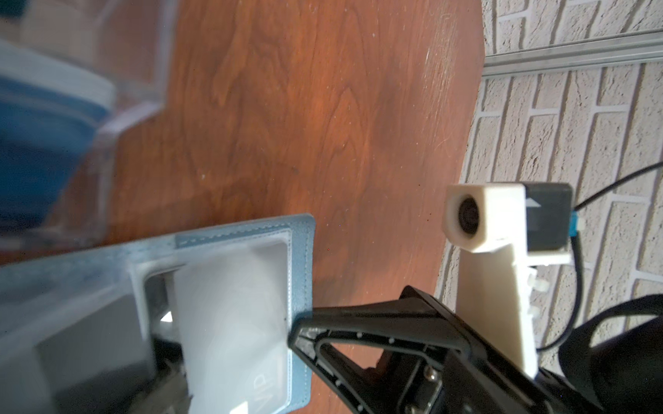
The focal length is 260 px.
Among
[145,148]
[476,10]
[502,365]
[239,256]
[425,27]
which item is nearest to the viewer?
[145,148]

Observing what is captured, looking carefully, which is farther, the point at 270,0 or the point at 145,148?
the point at 270,0

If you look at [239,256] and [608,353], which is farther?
[608,353]

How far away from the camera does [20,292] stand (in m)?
0.056

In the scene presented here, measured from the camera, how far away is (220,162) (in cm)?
10.2

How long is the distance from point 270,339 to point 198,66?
0.111 meters

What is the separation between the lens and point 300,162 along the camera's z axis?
0.142 meters

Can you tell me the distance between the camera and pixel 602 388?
5.28 inches

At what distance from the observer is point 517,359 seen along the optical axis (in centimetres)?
12.2

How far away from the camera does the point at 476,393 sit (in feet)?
0.242

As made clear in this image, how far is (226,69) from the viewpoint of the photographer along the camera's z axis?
9.9cm

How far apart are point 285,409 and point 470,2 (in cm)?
50.7

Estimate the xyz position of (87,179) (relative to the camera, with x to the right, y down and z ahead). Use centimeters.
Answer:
(-6.9, -0.7, 6.8)

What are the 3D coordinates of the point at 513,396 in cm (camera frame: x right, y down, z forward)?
(7.7, 7.6, 11.1)

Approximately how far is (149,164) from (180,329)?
0.179ft

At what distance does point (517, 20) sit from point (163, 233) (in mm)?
655

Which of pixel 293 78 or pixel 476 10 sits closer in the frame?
pixel 293 78

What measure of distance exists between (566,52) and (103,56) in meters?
0.724

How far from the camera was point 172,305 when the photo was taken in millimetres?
85

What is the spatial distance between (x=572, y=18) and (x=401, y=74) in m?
0.468

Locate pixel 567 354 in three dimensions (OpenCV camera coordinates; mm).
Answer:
(140, 83, 158)

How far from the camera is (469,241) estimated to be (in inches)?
5.10

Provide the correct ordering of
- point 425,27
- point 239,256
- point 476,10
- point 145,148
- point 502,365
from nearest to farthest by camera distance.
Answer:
point 145,148
point 239,256
point 502,365
point 425,27
point 476,10
